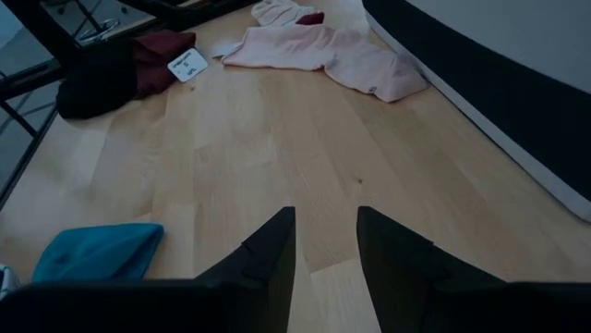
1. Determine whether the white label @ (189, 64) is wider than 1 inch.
yes
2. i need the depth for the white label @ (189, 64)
About 17.5 inches from the camera.
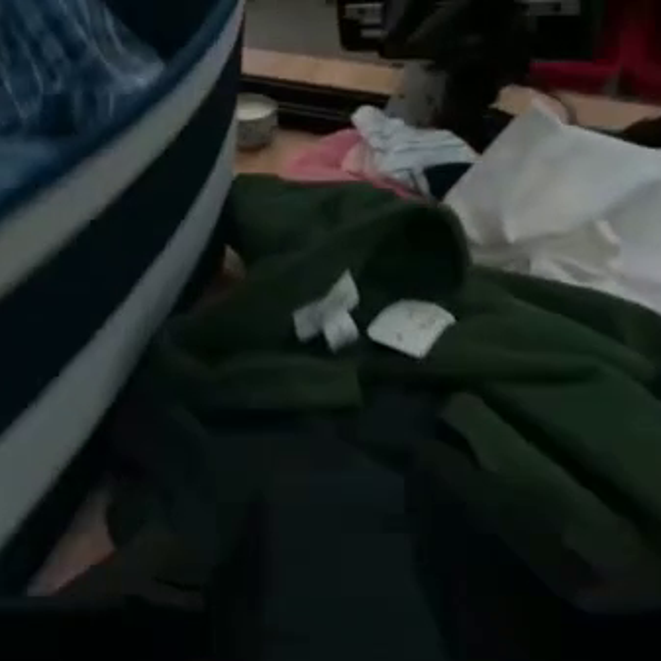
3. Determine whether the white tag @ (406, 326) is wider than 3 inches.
no
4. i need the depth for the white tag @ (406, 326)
About 14.1 inches from the camera.
